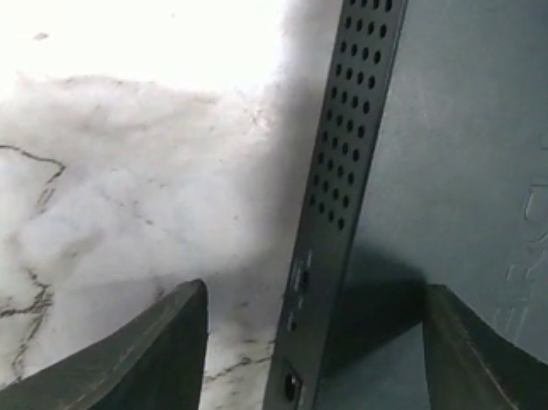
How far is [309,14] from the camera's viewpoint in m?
0.142

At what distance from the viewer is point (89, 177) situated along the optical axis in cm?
13.8

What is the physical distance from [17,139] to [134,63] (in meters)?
0.026

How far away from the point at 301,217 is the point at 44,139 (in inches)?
2.26

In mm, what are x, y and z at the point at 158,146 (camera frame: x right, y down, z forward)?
(-23, -12, 141)

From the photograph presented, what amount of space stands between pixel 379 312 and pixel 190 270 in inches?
1.71

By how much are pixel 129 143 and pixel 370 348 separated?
6.8cm

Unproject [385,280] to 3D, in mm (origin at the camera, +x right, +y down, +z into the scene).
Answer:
(24, 16, 142)

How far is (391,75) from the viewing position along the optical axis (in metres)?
0.126

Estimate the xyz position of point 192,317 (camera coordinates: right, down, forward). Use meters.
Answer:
(-0.016, 0.022, 0.133)

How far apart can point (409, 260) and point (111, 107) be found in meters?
0.069

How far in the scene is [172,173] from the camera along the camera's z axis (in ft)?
0.471

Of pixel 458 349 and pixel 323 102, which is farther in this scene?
pixel 323 102

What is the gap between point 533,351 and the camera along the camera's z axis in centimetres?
16.6

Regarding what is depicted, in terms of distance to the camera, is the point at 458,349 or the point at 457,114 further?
the point at 457,114

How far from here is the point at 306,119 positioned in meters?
0.150

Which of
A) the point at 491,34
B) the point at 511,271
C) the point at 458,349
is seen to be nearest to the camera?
the point at 458,349

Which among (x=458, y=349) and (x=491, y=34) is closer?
(x=458, y=349)

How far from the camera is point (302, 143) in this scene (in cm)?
15.2

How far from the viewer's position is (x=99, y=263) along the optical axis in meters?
0.145

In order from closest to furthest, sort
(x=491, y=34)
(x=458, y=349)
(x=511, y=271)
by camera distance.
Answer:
1. (x=458, y=349)
2. (x=491, y=34)
3. (x=511, y=271)

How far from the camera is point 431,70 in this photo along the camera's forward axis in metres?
0.129
